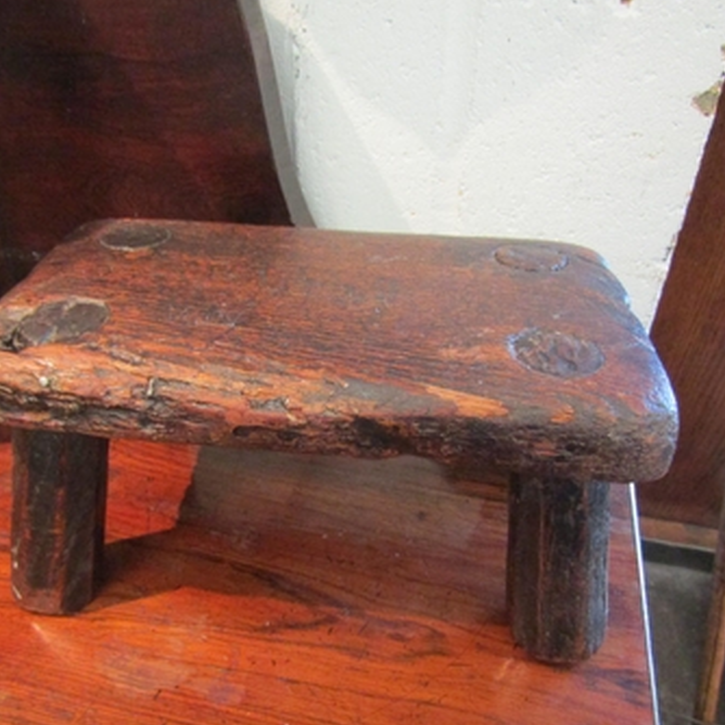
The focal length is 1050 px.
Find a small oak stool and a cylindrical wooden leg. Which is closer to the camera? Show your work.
Small oak stool: at (328, 385), depth ≈ 38.7 cm
Cylindrical wooden leg: at (558, 567), depth ≈ 43.1 cm
Compare the depths: 38.7 < 43.1
Closer to the camera: small oak stool
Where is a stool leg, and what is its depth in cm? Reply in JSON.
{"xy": [57, 519], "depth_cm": 45.9}
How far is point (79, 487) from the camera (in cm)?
45.9
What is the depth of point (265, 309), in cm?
42.9
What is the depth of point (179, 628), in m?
0.479
